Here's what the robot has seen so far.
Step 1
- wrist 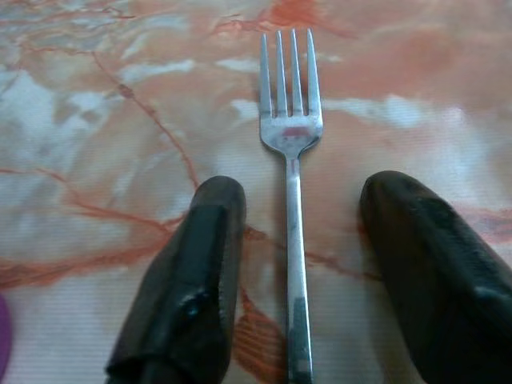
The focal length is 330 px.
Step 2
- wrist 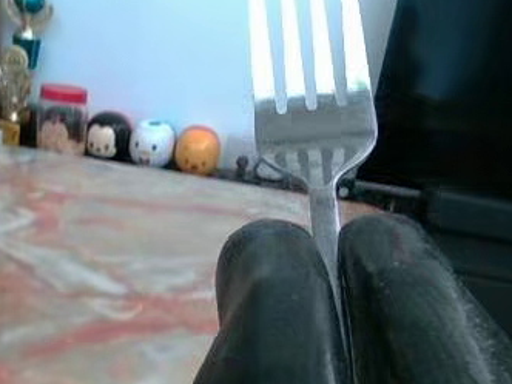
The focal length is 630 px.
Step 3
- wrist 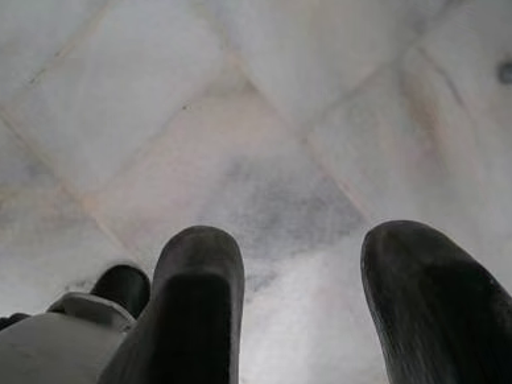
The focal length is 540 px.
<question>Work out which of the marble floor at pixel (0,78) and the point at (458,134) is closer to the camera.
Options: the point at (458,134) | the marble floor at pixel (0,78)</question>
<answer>the marble floor at pixel (0,78)</answer>
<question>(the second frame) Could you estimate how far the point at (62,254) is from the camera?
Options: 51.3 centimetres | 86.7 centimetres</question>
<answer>51.3 centimetres</answer>
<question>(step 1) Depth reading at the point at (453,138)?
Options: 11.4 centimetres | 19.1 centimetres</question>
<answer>11.4 centimetres</answer>
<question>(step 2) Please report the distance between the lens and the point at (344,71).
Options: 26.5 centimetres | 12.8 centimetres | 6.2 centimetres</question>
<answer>12.8 centimetres</answer>
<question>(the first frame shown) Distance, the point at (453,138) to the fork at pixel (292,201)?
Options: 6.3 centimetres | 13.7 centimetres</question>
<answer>6.3 centimetres</answer>
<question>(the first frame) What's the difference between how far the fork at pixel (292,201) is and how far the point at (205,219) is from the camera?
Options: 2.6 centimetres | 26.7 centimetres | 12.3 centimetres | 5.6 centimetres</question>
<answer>2.6 centimetres</answer>
